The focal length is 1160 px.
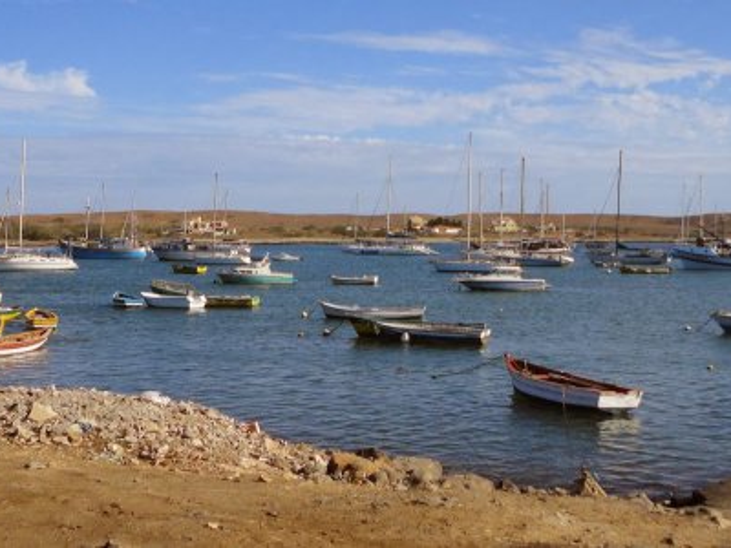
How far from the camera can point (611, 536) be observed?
49.7ft

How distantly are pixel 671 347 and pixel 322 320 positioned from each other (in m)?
19.6

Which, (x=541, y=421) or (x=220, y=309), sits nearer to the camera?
(x=541, y=421)

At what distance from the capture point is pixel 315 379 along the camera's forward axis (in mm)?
38418

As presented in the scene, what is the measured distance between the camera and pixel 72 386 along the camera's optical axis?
119ft

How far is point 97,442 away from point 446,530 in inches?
308

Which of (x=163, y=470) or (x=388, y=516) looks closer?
(x=388, y=516)

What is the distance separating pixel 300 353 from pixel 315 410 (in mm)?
14250

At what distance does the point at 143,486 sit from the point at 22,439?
4485mm

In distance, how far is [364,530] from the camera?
14.4 m

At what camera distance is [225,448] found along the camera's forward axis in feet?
68.0

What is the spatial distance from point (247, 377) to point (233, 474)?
67.6 ft

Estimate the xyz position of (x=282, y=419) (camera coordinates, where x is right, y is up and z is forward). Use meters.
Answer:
(-2.16, -3.79, 30.37)

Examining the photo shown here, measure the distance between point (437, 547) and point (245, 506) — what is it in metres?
2.85

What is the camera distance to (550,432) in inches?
1126

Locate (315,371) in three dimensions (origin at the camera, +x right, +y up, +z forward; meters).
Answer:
(-1.73, -3.39, 40.36)

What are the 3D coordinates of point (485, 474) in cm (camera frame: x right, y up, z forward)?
(245, -410, 2371)

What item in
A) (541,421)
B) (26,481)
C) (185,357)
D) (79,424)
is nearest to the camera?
(26,481)

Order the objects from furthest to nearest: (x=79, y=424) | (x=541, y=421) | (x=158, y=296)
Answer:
1. (x=158, y=296)
2. (x=541, y=421)
3. (x=79, y=424)

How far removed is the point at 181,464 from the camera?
61.6 feet

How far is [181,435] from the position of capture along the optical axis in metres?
21.3

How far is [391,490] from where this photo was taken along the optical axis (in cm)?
1773

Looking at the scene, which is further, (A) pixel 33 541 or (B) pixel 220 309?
(B) pixel 220 309
